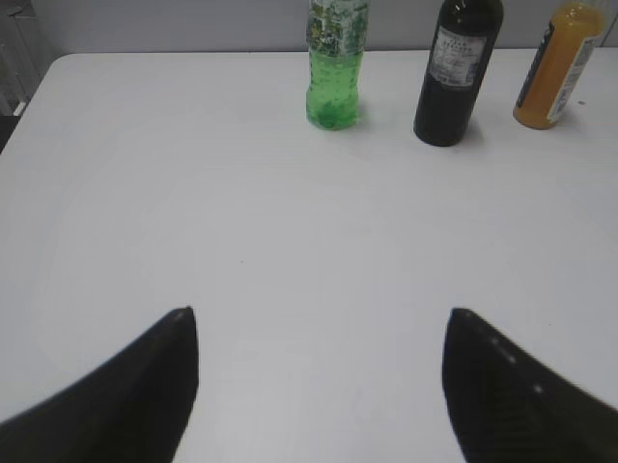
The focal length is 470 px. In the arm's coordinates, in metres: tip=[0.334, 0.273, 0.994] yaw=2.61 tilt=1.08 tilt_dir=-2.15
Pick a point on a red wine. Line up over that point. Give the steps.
Red wine: at (459, 72)
Going straight down, the gripper lands: below the image
Gap right in the image ≈ 0.145 m
Gap up in the image ≈ 0.342 m
Image right, in the arm's axes = (cos(yaw), sin(yaw)) = (cos(2.61), sin(2.61)) = (-0.862, 0.507)
Image up, in the arm's axes = (-sin(yaw), cos(yaw)) = (-0.507, -0.862)
Move = gap right × image right + gap up × image up = 0.145 × (-0.862, 0.507) + 0.342 × (-0.507, -0.862) = (-0.298, -0.221) m
Goal = tip + move = (0.334, 0.273) + (-0.298, -0.221) = (0.036, 0.052) m
Length of the move = √((-0.298)² + (-0.221)²) = 0.371 m
Lined up already (within 0.02 m)? 0.371 ≥ 0.02, so no
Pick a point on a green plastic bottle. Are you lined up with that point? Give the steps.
Green plastic bottle: at (336, 68)
Going straight down, the gripper lands: below the image
Gap right in the image ≈ 0.034 m
Gap up in the image ≈ 0.375 m
Image right, in the arm's axes = (cos(yaw), sin(yaw)) = (cos(2.61), sin(2.61)) = (-0.862, 0.507)
Image up, in the arm's axes = (-sin(yaw), cos(yaw)) = (-0.507, -0.862)
Move = gap right × image right + gap up × image up = 0.034 × (-0.862, 0.507) + 0.375 × (-0.507, -0.862) = (-0.219, -0.306) m
Goal = tip + move = (0.334, 0.273) + (-0.219, -0.306) = (0.115, -0.033) m
Length of the move = √((-0.219)² + (-0.306)²) = 0.376 m
Lined up (within 0.02 m)? 0.376 ≥ 0.02, so no
